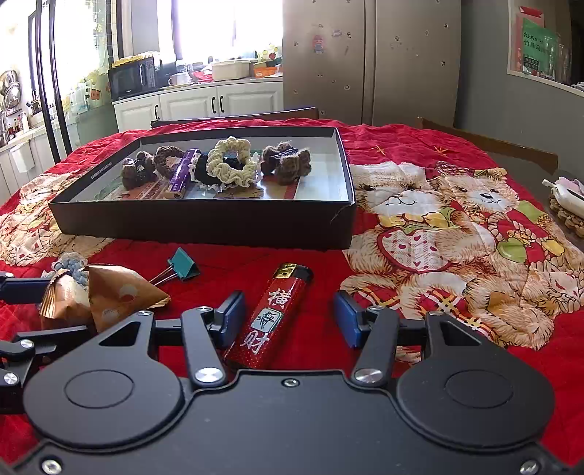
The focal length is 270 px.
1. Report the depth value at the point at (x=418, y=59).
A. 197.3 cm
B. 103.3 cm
B
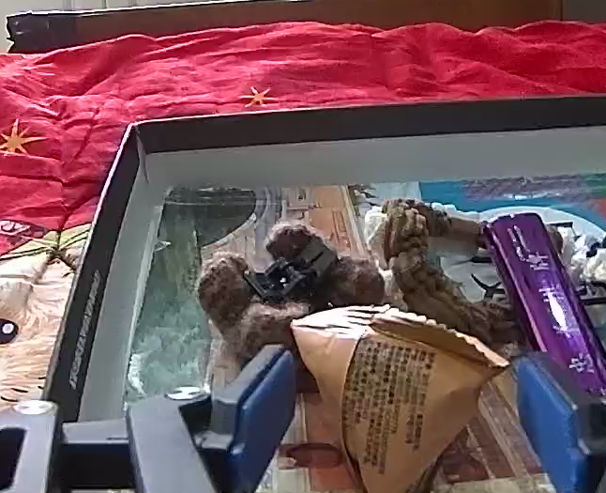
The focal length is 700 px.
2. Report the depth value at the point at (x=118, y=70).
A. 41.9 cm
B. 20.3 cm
A
